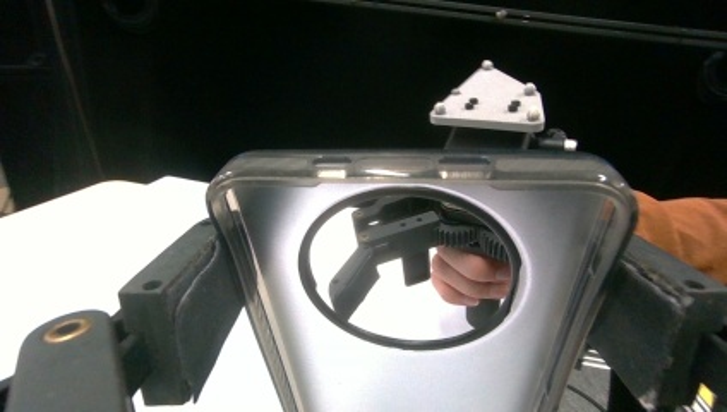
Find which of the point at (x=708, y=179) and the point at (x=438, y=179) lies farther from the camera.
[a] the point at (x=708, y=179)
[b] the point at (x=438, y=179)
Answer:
a
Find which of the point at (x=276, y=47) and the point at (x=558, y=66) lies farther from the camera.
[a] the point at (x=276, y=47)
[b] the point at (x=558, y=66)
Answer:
a
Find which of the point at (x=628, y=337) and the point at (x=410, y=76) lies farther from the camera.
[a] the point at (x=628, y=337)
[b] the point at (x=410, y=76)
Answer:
b
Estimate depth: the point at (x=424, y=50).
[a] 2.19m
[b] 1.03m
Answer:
b
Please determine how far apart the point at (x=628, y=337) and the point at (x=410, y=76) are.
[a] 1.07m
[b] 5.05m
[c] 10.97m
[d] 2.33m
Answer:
a
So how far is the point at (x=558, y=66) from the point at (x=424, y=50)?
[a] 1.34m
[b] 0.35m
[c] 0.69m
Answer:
b
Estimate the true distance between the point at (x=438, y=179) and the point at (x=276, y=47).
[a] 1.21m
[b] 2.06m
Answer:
a
